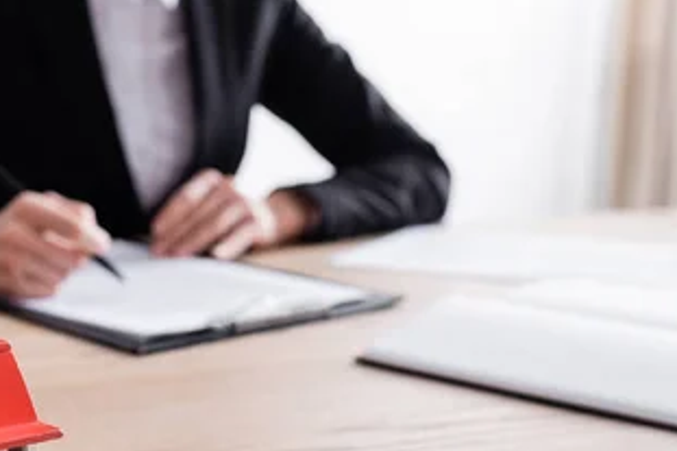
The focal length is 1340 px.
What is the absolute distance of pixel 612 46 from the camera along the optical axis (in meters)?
3.74

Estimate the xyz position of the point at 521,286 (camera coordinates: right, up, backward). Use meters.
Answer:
(0.16, -0.06, -1.23)

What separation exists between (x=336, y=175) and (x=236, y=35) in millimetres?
257

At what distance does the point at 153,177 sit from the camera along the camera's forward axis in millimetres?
1708

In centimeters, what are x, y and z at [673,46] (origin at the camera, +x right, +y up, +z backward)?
(84, 45, -343)

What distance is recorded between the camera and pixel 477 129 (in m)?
3.91

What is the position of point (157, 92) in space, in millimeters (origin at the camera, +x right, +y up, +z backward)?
(-236, 174, -1732)

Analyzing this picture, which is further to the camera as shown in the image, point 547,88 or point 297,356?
point 547,88

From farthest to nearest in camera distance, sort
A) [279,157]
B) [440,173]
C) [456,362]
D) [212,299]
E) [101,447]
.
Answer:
[279,157]
[440,173]
[212,299]
[456,362]
[101,447]

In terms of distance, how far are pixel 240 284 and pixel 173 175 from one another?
23.2 inches

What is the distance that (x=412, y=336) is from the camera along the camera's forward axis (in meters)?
0.96

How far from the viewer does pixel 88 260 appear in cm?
124

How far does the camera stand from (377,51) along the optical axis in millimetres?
3753

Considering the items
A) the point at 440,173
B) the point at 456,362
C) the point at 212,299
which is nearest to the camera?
the point at 456,362

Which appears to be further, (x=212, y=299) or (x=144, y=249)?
(x=144, y=249)

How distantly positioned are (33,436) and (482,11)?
3.42 metres

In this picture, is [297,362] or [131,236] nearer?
[297,362]

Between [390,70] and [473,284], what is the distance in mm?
2580

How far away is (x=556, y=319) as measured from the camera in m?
1.00

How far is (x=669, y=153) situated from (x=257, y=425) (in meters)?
2.87

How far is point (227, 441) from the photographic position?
29.3 inches

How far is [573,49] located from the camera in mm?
3933

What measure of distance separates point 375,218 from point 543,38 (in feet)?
8.17
